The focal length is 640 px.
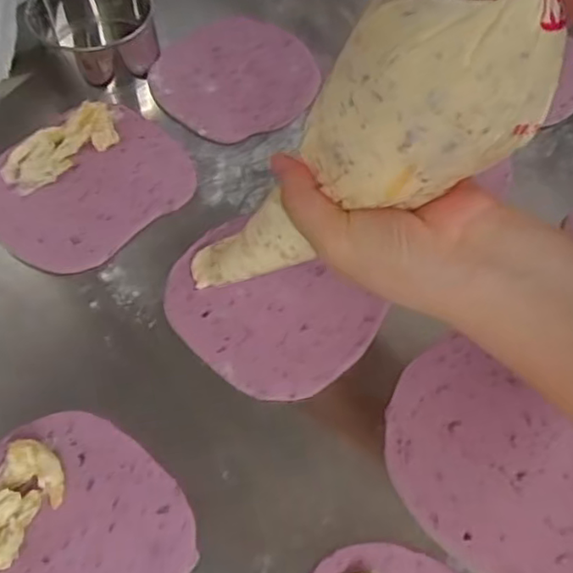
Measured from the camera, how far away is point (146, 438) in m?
0.37

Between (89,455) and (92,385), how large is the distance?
44 millimetres

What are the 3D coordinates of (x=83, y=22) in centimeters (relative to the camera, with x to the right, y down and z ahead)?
(-17.7, -23.0, 55.2)

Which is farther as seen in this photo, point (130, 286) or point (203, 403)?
point (130, 286)

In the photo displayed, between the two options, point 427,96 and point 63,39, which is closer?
point 427,96

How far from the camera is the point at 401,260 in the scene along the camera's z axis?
288 mm

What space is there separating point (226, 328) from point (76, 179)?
0.17m

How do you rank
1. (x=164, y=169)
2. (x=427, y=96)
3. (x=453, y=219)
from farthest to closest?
(x=164, y=169) > (x=453, y=219) > (x=427, y=96)

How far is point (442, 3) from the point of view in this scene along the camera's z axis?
0.24 meters

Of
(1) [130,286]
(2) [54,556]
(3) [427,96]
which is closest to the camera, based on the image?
(3) [427,96]

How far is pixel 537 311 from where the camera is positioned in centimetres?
26.4

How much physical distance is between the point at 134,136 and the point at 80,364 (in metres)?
0.19

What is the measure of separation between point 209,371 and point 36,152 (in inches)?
8.32

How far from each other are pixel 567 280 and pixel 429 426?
0.472 feet

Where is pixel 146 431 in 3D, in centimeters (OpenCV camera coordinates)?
(-8.2, 8.5, 37.4)

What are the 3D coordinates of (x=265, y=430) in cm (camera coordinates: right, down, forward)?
(-1.2, 8.6, 38.4)

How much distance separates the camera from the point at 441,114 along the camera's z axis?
24.4cm

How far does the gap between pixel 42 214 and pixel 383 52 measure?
29.3 centimetres

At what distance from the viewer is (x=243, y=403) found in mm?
388

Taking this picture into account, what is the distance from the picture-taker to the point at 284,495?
0.36 meters

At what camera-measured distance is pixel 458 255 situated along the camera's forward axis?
0.917ft

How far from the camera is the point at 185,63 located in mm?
531

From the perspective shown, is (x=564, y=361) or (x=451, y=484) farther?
(x=451, y=484)
